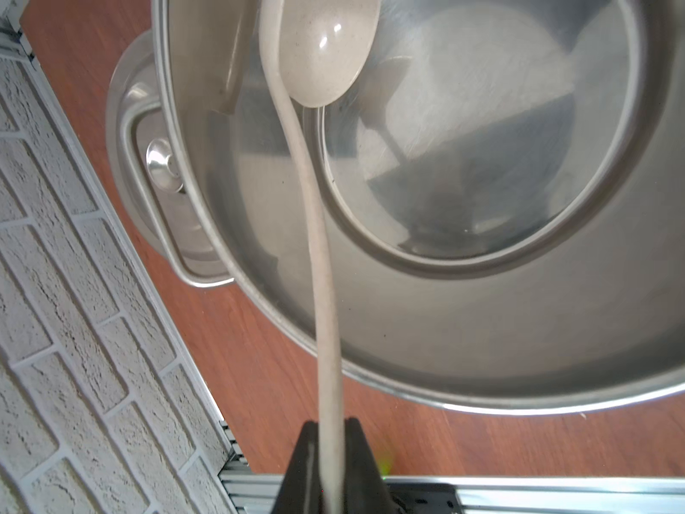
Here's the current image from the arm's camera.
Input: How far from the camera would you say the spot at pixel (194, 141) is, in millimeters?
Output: About 149 mm.
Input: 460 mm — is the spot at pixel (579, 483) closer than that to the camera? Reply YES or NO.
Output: YES.
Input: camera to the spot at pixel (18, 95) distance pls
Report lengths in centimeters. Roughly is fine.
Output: About 40 cm.
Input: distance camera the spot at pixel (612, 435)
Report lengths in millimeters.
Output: About 282 mm.
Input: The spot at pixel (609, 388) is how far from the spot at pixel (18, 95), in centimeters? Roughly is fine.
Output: About 70 cm.
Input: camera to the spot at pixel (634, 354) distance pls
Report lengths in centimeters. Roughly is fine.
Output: About 12 cm.
